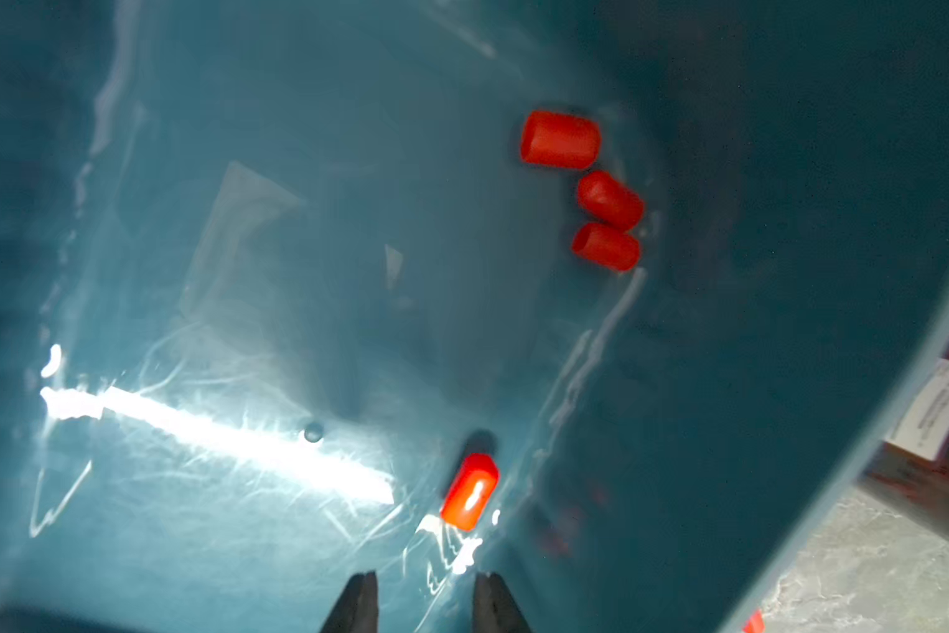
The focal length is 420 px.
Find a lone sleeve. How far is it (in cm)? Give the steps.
Position in the image: (470, 491)
Endpoints: (453, 527), (489, 455)
Size in the image = √((489 − 453)² + (527 − 455)²) = 80 px
Physical size ≈ 2.4 cm
Distance = focal length × physical size / size in the image = 420 × 2.4 / 80 = 12.6 cm
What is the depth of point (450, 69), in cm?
10.1
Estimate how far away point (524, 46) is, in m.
0.101
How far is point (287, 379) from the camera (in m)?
0.117
